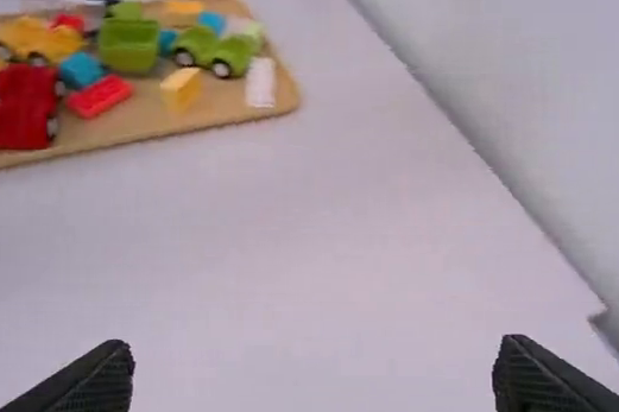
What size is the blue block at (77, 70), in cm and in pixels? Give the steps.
Physical span ≈ 4.1 cm
Endpoints: (63, 80), (96, 60)
Span in pixels = √((96 - 63)² + (80 - 60)²) = 39 px
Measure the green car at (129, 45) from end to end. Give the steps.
Physical span ≈ 6.7 cm
Endpoints: (97, 44), (157, 47)
Span in pixels = √((157 - 97)² + (47 - 44)²) = 60 px
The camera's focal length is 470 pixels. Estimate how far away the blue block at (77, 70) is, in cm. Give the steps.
Distance = focal length × physical span / span in pixels = 470 × 4.1 / 39 = 49.4 cm
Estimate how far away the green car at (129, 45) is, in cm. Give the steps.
Distance = focal length × physical span / span in pixels = 470 × 6.7 / 60 = 52.5 cm
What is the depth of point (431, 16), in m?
0.624
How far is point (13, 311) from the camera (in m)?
0.357
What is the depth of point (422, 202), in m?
0.494
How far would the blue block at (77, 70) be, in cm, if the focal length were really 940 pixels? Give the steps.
Distance = focal length × physical span / span in pixels = 940 × 4.1 / 39 = 98.8 cm
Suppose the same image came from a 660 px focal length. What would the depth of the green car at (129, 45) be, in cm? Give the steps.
Distance = focal length × physical span / span in pixels = 660 × 6.7 / 60 = 73.7 cm
